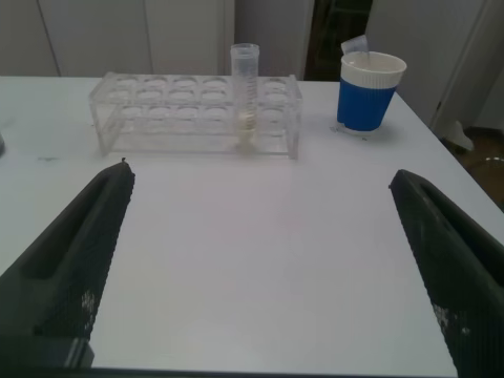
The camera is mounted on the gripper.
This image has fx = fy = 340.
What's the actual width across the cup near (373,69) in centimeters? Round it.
~6 centimetres
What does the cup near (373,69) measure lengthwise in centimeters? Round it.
~10 centimetres
